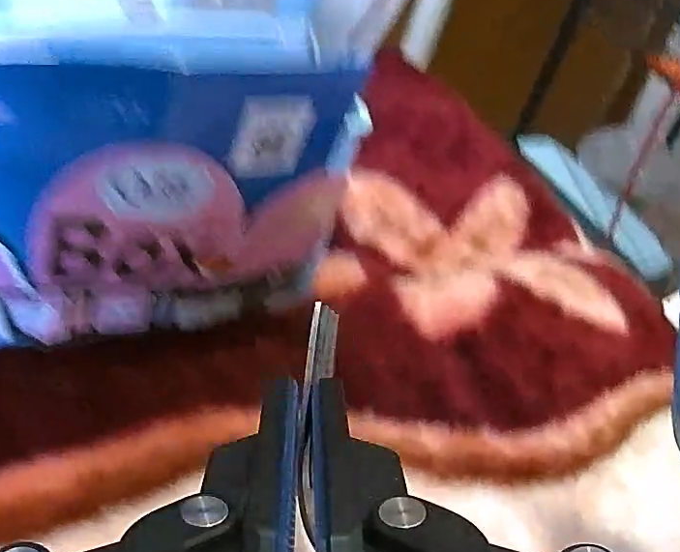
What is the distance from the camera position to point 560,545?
187 mm

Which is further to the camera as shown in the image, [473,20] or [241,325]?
[473,20]

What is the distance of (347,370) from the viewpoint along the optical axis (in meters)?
0.22

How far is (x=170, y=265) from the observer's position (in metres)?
0.18

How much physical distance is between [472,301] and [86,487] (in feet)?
0.61

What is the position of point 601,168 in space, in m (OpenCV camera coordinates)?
(0.277, -0.109, 0.582)

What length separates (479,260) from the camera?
1.075 ft

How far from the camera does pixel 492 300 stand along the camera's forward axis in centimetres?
27.9

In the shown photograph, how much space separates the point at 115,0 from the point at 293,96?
8.8cm

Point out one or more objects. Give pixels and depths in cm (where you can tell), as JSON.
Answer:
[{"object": "box", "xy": [91, 155], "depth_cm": 14.0}, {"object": "blanket-covered bench", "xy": [516, 349], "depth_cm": 25.8}, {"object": "fork", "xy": [322, 338]}]

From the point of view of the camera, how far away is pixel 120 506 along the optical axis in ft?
0.51

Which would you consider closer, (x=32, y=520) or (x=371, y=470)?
(x=371, y=470)

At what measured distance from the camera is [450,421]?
8.55 inches

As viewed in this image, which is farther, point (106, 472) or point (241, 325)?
point (241, 325)

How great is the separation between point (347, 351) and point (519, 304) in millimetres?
102

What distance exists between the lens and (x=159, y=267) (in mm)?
182

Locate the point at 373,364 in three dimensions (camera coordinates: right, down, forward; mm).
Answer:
(13, 34, 227)

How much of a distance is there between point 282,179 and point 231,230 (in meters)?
0.02
